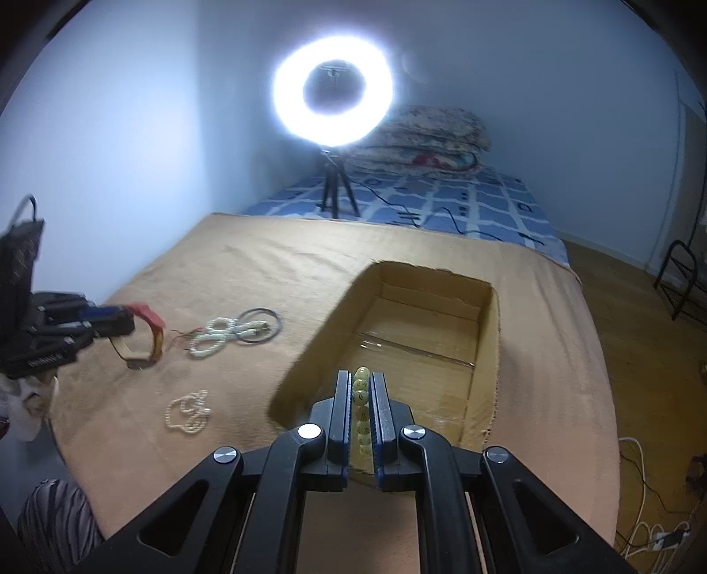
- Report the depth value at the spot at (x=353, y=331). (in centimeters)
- 33.9 centimeters
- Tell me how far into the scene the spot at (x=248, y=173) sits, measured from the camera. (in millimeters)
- 829 millimeters
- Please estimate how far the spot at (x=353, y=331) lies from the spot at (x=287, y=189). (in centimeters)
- 86.9 centimeters
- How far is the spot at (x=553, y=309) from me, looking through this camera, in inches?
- 14.2 inches
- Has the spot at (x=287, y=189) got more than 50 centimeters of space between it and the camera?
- Yes
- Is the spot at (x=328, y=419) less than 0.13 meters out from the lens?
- Yes
